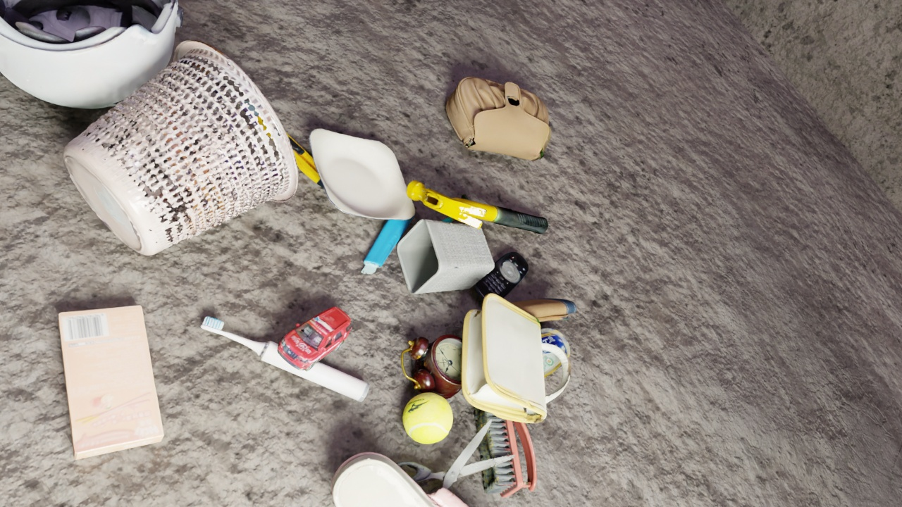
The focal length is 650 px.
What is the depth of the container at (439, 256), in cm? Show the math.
Edge pixels: (397, 256), (492, 256)
Physical span parallel to the image plane ~ 14.5 cm
Apparent span = 492 - 397 = 95 px
Distance = focal length * physical span / apparent span = 650 * 14.5 / 95 = 99.2 cm
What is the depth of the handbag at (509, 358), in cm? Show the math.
Edge pixels: (502, 297), (502, 418)
Physical span parallel to the image plane ~ 17.0 cm
Apparent span = 418 - 297 = 121 px
Distance = focal length * physical span / apparent span = 650 * 17.0 / 121 = 91.3 cm
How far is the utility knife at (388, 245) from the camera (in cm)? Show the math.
Edge pixels: (399, 219), (366, 274)
Physical span parallel to the image plane ~ 9.8 cm
Apparent span = sqrt((399 - 366)**2 + (274 - 219)**2) = 64 px
Distance = focal length * physical span / apparent span = 650 * 9.8 / 64 = 99.5 cm
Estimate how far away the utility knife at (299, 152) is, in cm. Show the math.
Edge pixels: (251, 105), (322, 188)
Physical span parallel to the image plane ~ 16.6 cm
Apparent span = sqrt((322 - 251)**2 + (188 - 105)**2) = 109 px
Distance = focal length * physical span / apparent span = 650 * 16.6 / 109 = 99.0 cm
